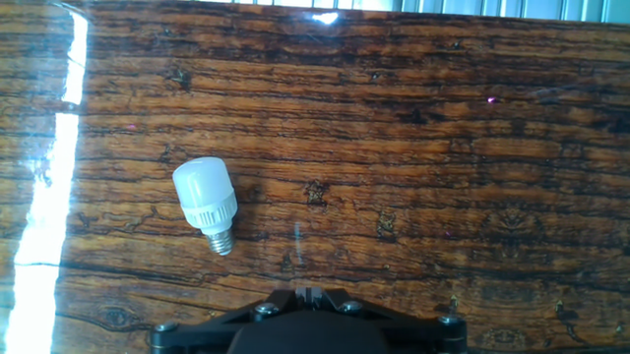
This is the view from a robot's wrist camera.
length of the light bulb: 9.7 centimeters
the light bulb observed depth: 39.6 centimeters
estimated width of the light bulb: 4.6 centimeters
